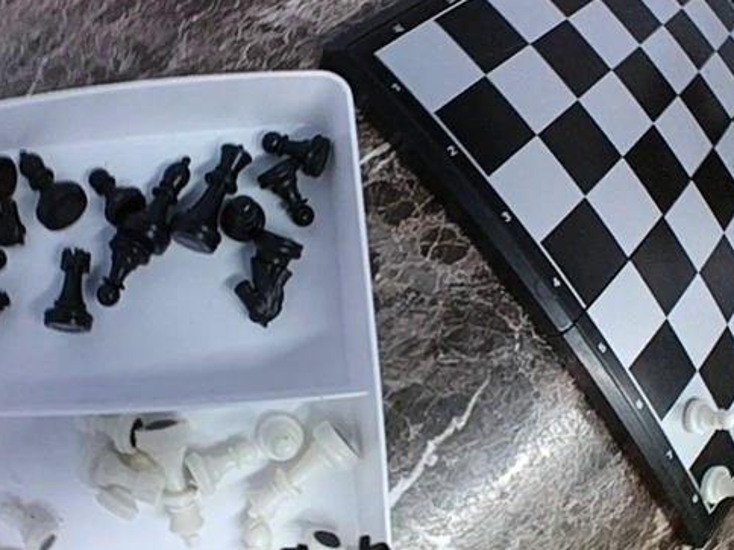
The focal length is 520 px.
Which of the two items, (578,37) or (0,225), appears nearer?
(0,225)

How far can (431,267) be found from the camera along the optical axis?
19.8 cm

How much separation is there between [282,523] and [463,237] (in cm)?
12.7

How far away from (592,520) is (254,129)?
0.215 meters

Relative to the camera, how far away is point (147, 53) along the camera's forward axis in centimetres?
18.6

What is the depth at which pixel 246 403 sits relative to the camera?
0.168 meters

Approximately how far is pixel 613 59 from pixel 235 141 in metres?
0.177

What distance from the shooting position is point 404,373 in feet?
0.622

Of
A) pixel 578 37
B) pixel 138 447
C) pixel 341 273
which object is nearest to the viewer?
pixel 138 447

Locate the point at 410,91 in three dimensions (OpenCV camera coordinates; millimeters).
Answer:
(17, -69, 189)

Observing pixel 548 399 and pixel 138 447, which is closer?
pixel 138 447

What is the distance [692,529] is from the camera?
0.632ft

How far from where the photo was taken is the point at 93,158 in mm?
172

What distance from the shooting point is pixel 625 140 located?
0.209m

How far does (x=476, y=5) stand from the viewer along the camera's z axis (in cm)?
20.3

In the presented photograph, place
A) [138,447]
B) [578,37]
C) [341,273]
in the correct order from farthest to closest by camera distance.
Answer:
[578,37] → [341,273] → [138,447]

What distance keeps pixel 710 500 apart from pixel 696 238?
0.122 m

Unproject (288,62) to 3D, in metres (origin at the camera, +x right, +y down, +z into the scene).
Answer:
(-0.030, -0.086, 0.198)

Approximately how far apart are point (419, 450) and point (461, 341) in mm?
44

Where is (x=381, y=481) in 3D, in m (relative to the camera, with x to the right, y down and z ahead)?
(0.005, 0.061, 0.147)

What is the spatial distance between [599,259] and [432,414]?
90 mm

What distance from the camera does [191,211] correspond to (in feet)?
0.564

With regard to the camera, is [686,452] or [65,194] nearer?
[65,194]
